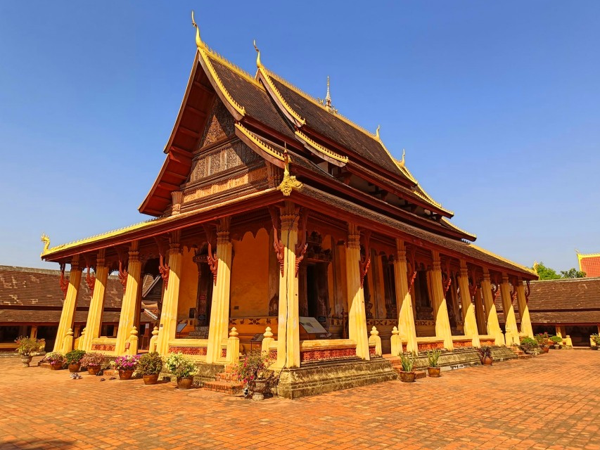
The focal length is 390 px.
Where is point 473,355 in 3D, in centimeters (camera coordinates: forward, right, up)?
(1496, 649, -489)

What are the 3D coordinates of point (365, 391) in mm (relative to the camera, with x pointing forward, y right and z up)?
(8734, 1436, -3654)

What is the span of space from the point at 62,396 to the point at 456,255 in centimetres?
1302

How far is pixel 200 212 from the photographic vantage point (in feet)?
34.4

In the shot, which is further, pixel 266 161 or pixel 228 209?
pixel 266 161

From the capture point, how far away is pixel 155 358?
10277 mm

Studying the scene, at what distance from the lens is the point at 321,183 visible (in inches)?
440

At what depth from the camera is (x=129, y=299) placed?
13.5 m

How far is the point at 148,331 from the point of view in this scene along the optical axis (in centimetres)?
2079

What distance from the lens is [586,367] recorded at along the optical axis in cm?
1401

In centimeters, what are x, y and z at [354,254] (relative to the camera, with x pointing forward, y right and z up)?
(1082, 150, -79)

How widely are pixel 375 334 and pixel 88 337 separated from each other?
34.5ft

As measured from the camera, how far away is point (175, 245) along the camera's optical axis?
12416 millimetres

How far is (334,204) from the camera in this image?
9.71 meters

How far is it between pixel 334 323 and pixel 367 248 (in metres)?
3.14

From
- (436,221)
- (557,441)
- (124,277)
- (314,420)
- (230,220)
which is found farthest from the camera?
(436,221)

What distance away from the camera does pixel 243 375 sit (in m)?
8.15

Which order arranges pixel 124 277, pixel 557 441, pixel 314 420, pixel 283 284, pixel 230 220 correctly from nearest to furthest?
1. pixel 557 441
2. pixel 314 420
3. pixel 283 284
4. pixel 230 220
5. pixel 124 277

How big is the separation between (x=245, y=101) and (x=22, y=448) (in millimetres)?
11530

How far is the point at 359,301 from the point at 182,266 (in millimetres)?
8818

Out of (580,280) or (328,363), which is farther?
(580,280)

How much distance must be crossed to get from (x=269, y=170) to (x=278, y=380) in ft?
19.3

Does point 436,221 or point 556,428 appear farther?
point 436,221
